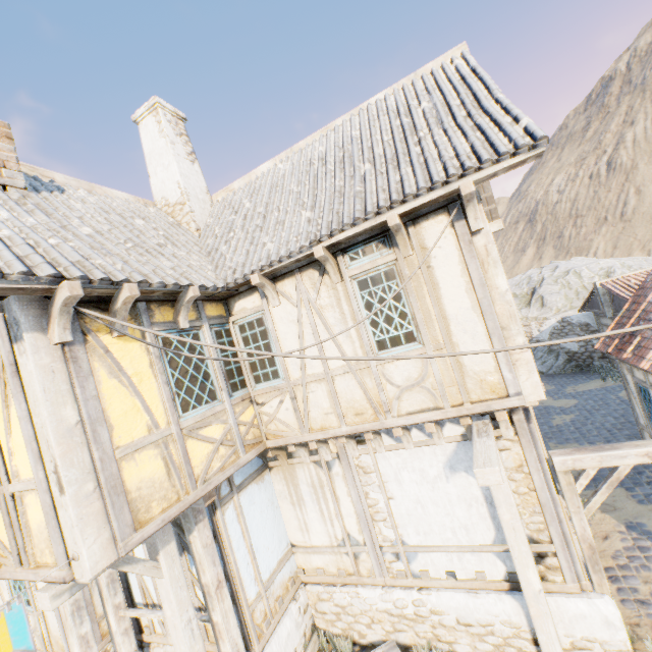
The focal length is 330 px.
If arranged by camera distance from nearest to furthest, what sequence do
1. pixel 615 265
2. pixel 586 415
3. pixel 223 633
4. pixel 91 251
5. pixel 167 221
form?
1. pixel 91 251
2. pixel 223 633
3. pixel 167 221
4. pixel 586 415
5. pixel 615 265

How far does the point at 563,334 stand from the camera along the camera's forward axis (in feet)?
59.2

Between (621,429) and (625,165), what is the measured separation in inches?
2153

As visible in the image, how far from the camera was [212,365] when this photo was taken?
547 centimetres

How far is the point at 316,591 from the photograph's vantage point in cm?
639

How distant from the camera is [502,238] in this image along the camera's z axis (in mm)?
69625

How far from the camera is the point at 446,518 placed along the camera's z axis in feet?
17.9

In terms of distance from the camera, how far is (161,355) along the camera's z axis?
4.67 metres

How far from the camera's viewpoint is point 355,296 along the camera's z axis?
16.9 feet

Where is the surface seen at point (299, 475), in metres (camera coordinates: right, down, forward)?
(-0.54, 2.99, 6.53)

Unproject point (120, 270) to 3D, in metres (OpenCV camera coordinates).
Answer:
(-2.61, -0.71, 4.14)

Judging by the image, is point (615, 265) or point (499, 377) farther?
point (615, 265)

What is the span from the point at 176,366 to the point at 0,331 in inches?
76.2

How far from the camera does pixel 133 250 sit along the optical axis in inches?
200

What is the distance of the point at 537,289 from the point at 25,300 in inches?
1066

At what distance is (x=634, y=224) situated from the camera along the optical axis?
3956 cm

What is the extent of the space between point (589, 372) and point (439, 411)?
56.0 ft

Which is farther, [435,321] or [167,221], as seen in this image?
[167,221]

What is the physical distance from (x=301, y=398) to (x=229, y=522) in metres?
2.42

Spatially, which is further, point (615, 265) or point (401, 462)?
point (615, 265)

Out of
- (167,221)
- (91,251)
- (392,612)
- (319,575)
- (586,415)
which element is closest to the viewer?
(91,251)

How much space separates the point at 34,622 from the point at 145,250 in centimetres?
956

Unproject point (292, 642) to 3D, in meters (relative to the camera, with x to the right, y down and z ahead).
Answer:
(-0.59, 5.61, 5.79)
